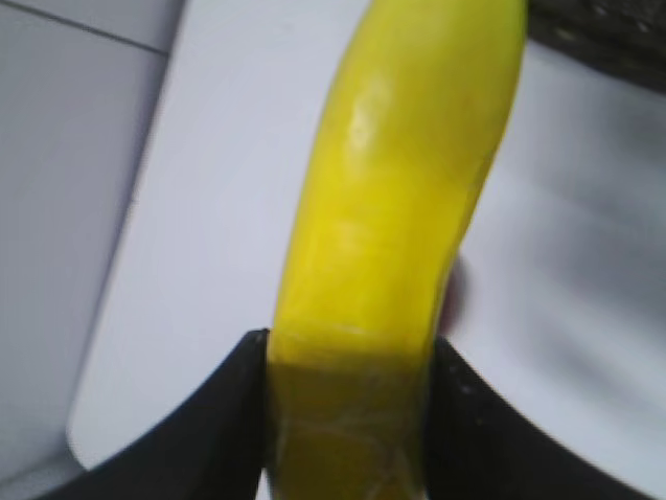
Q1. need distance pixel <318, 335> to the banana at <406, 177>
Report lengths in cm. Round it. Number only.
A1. 3

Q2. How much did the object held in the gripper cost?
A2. I can't tell its price from the photo.

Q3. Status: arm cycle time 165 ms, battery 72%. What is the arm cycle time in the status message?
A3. The arm cycle time is 165 ms.

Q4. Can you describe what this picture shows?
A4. A blurry yellow object that looks like a banana is held between dark gripper fingers above a white surface.

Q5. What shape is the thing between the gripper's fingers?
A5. It is long and slightly curved.

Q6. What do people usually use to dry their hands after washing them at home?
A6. A towel

